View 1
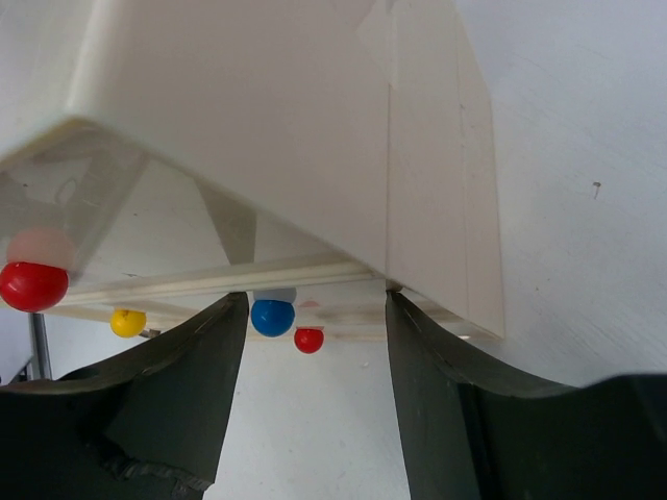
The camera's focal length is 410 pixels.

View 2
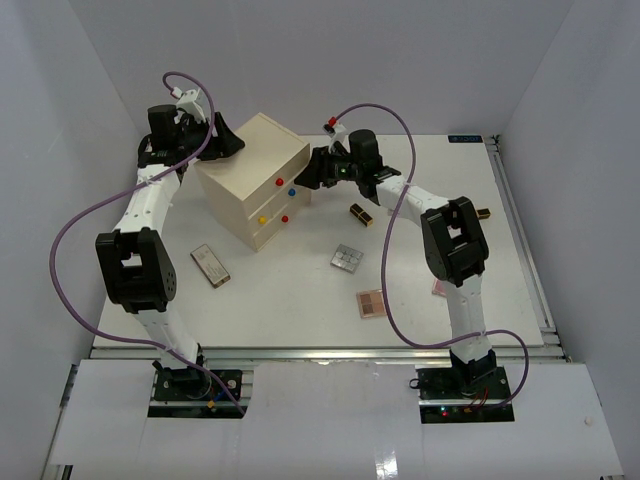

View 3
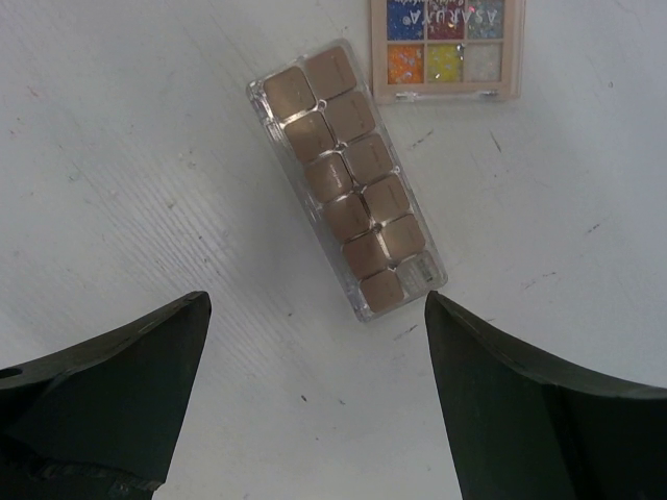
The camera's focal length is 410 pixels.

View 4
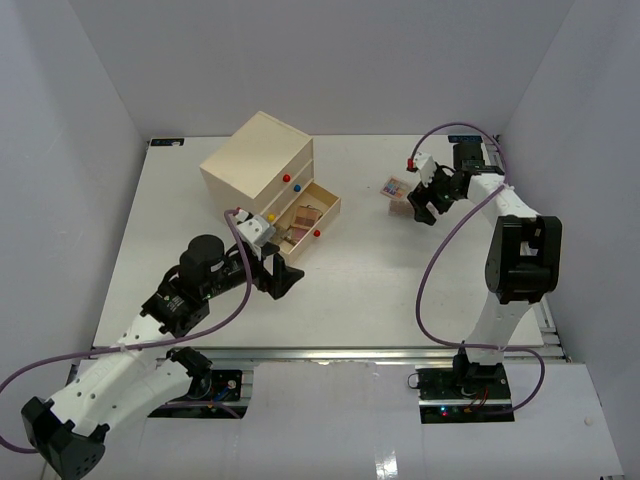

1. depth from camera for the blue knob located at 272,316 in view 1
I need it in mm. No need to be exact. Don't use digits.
one hundred seventy millimetres
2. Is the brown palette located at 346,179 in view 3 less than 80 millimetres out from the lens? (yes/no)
no
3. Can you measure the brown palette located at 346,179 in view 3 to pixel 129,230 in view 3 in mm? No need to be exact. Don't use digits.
one hundred ten millimetres
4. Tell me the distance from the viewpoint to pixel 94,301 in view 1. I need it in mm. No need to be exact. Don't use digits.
one hundred eighty-three millimetres
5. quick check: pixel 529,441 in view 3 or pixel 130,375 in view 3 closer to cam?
pixel 529,441 in view 3
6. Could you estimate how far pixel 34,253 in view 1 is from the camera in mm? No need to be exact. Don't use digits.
one hundred eighteen millimetres
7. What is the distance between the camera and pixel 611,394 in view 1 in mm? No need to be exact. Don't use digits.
thirty-six millimetres
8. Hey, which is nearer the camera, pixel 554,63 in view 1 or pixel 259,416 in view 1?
pixel 554,63 in view 1
